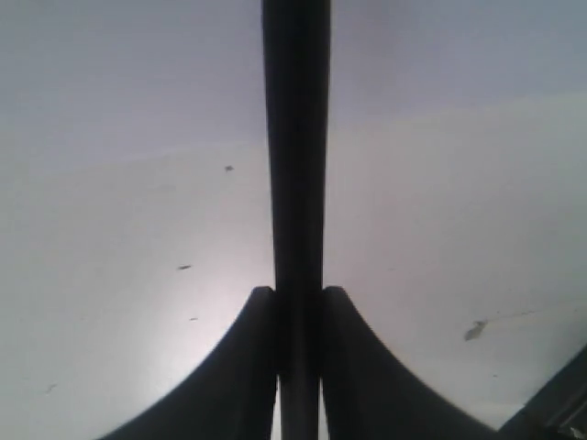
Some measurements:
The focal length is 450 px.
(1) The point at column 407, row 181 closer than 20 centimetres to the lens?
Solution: yes
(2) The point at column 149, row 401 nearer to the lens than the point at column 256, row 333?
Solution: no
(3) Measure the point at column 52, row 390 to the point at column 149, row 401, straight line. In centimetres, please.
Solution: 5.7 centimetres
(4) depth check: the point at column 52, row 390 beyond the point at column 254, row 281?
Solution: yes
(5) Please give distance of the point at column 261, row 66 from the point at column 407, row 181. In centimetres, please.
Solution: 6.6 centimetres
